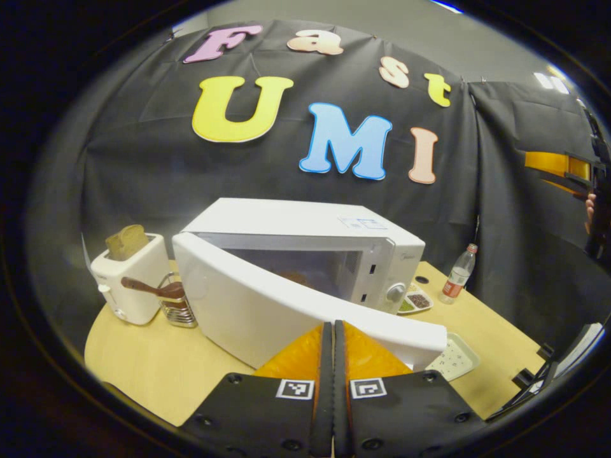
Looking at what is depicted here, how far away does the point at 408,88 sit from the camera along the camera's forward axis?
0.687 m

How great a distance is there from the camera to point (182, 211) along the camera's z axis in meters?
0.600

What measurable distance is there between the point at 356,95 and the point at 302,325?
92.5 cm

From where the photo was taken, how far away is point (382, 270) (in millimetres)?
361

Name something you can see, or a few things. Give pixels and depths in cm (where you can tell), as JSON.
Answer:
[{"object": "white microwave", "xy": [306, 222], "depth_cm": 38.2}, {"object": "pale tray", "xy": [454, 359], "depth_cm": 28.5}, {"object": "wooden table", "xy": [147, 363]}, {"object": "brown spoon", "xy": [170, 290], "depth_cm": 34.3}, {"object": "bottle", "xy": [459, 275], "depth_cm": 48.7}]

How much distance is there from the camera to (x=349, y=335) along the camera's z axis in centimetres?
11.1

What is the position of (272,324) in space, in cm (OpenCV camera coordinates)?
(-3.7, 10.8, 18.4)

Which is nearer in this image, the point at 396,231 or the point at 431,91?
the point at 396,231

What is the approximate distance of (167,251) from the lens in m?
0.609

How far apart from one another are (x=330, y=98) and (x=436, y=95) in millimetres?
681

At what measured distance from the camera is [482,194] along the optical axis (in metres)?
0.753

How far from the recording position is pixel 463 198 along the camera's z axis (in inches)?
33.07

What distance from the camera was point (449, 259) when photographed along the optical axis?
0.948m

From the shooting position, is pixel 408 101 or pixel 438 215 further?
pixel 438 215

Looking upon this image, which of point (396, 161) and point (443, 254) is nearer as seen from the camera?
point (396, 161)

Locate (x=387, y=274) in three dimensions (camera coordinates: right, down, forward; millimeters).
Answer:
(155, 99, 355)

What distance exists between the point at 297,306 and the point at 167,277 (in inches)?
15.25

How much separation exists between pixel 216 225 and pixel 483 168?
1230 mm
